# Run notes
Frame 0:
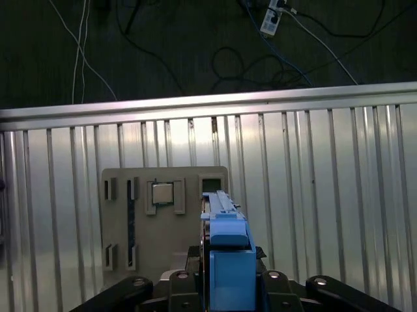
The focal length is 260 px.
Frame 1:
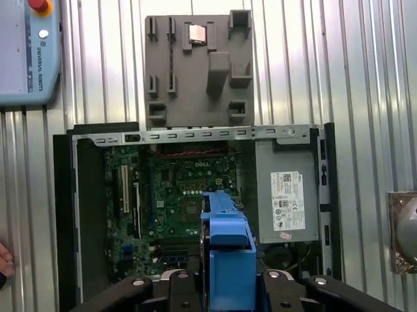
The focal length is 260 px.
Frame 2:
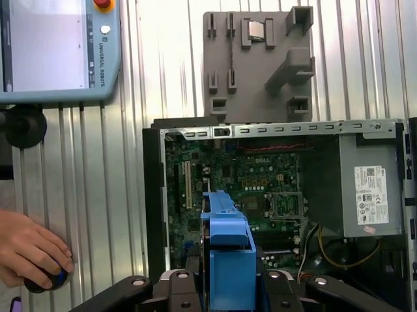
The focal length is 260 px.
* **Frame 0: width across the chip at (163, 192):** 32 millimetres
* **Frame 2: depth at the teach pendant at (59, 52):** 467 millimetres
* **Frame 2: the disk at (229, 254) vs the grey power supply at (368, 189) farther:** the grey power supply
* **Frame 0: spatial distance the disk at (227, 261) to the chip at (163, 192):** 312 millimetres
